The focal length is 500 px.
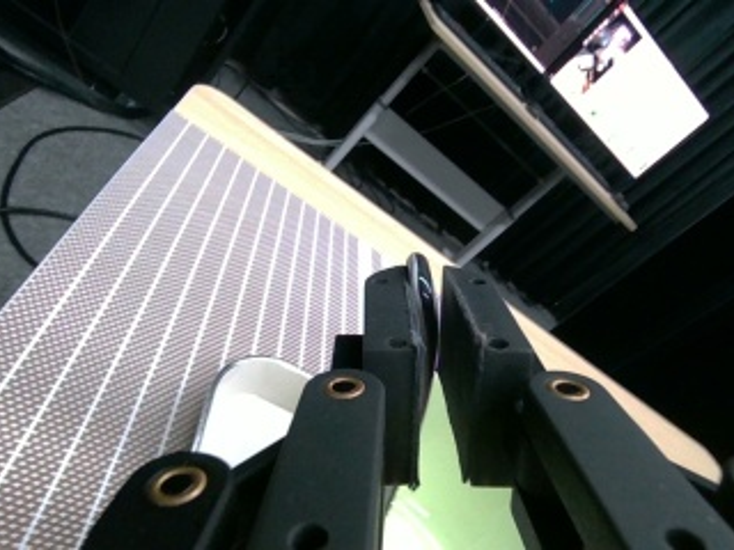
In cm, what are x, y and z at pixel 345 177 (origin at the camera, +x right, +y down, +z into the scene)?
(-9.6, -43.5, 222.7)

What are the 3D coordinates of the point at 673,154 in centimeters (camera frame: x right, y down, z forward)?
(142.7, -56.2, 226.7)

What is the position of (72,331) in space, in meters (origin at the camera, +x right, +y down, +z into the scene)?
(-0.105, 0.020, 0.180)

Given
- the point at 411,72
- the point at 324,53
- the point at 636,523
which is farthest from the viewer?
the point at 324,53

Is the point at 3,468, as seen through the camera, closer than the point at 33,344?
Yes

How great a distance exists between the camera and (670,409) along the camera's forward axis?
5.101 feet

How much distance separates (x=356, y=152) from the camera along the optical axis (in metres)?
2.356

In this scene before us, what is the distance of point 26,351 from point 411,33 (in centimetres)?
214.1

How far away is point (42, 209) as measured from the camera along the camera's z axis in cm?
105.3

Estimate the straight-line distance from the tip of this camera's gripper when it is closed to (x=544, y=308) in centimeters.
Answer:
280.8

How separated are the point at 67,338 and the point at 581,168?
180.2 cm

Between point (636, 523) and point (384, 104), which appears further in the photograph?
point (384, 104)

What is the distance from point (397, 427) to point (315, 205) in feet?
0.989

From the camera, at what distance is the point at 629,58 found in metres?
1.760

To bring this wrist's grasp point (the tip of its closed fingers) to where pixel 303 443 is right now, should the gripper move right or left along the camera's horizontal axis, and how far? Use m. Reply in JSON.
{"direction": "left", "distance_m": 0.020}

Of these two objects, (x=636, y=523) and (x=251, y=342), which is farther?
(x=251, y=342)

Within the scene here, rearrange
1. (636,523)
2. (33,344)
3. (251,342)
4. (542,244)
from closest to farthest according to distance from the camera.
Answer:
1. (636,523)
2. (33,344)
3. (251,342)
4. (542,244)

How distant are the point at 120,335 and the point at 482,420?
15.9 cm

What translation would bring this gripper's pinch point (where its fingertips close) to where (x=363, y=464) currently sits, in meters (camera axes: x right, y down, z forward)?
(-0.013, 0.014, -0.057)

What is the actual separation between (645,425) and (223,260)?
1.745 feet

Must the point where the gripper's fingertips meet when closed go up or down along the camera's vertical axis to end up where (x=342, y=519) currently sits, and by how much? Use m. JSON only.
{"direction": "down", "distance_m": 0.017}

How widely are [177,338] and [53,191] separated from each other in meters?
1.102

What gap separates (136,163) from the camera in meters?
0.263

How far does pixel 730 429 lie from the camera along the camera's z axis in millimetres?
1396

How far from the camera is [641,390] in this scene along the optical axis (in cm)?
166.4

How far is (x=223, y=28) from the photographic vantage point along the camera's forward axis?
1.384m

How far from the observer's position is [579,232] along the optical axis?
2.480m
